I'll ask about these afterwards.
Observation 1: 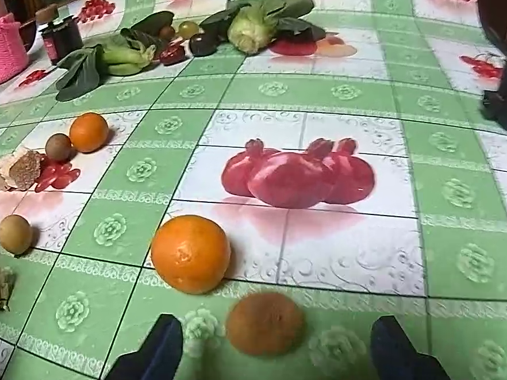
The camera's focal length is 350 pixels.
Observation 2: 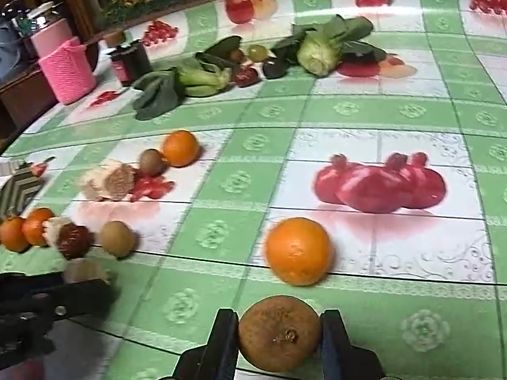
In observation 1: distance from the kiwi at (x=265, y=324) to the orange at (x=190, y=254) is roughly 0.040 m
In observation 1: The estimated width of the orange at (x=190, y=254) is 0.034 m.
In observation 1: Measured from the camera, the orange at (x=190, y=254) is 0.137 m away.
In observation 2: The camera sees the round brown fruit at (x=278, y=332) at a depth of 0.108 m.
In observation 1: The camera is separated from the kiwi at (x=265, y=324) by 0.130 m.
